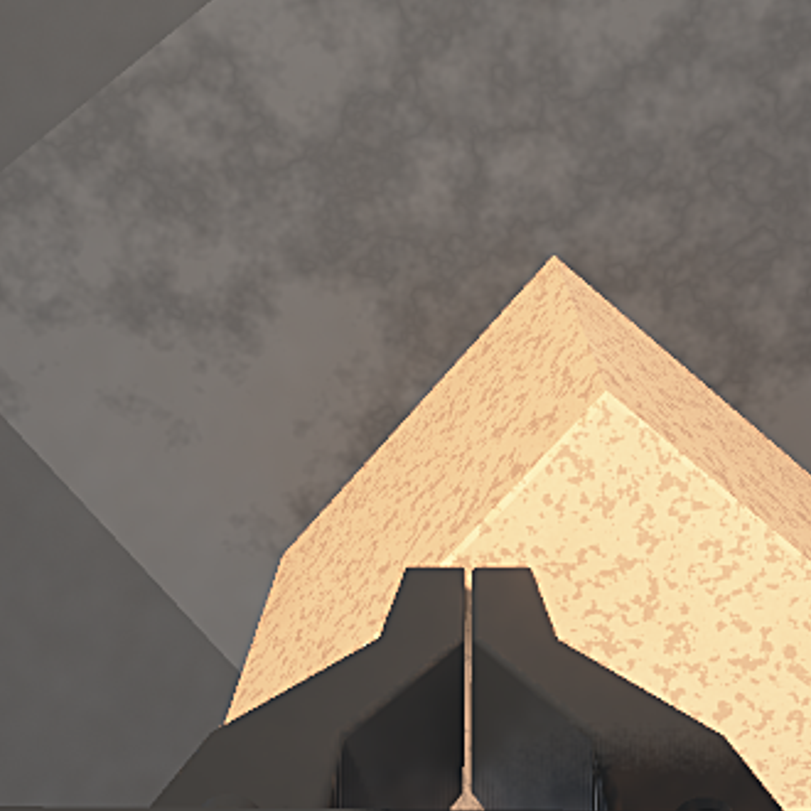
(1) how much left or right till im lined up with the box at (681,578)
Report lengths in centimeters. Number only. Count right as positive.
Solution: +2.9
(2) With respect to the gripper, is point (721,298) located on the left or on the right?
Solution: right
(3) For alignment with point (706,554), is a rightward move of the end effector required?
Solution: yep
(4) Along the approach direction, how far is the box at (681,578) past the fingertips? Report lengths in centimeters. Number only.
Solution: 0.7
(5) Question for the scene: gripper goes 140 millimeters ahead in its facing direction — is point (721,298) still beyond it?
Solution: nope
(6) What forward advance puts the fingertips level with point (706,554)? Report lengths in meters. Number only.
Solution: 0.007
